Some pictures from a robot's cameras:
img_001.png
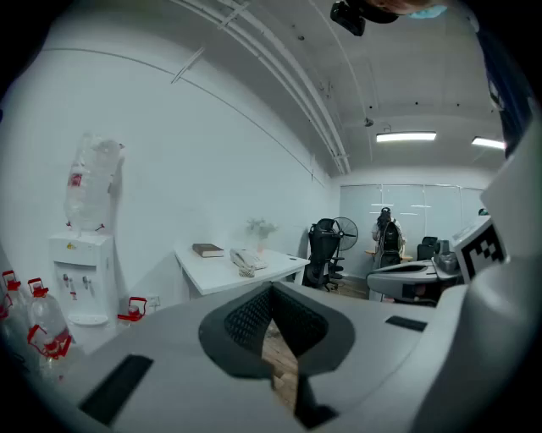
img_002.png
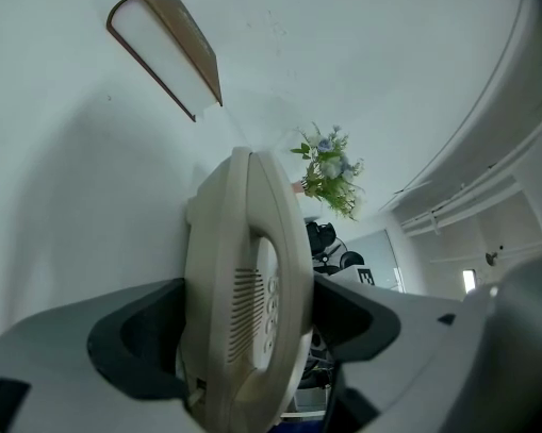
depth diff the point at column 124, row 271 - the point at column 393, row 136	-1.9 ft
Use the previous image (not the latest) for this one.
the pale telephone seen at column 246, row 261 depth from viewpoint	2.1 ft
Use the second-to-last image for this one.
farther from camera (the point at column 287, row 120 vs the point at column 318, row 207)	the point at column 318, row 207
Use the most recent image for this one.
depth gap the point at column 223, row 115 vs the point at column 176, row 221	0.7 ft
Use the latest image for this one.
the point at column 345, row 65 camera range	1.0 ft
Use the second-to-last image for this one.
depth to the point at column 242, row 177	3.9 ft
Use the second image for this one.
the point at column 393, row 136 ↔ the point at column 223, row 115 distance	2.7 ft
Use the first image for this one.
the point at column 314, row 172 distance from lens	8.0 ft
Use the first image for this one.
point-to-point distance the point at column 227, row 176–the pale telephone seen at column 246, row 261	2.5 ft
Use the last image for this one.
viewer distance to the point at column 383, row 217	9.0 ft
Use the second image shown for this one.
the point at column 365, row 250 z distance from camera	9.0 ft
